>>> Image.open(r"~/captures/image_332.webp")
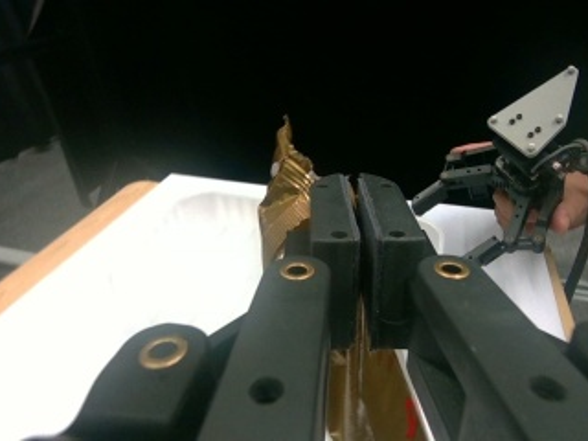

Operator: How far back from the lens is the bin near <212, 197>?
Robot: 38.5 centimeters
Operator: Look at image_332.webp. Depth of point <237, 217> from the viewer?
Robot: 38.6 centimeters
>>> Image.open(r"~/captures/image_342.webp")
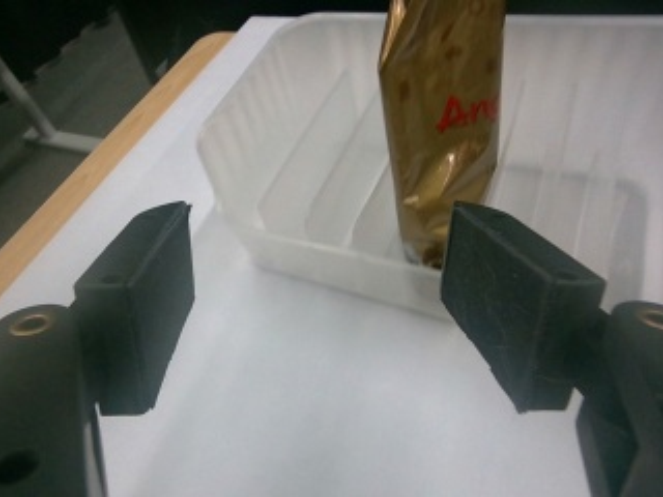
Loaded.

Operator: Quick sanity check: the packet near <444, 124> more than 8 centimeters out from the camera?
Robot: Yes
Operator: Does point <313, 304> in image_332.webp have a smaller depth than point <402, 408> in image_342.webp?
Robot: Yes
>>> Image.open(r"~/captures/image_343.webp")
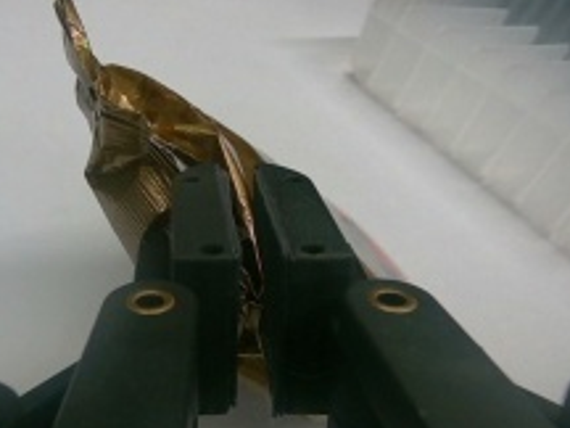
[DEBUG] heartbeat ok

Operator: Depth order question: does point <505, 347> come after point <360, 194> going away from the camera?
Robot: No
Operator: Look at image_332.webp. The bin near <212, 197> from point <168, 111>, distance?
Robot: 100.4 centimeters
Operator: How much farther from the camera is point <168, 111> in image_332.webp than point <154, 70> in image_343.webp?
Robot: 94.1 centimeters
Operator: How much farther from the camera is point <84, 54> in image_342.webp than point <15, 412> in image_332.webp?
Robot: 167.8 centimeters
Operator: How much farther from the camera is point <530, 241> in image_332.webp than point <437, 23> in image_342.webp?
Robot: 17.5 centimeters
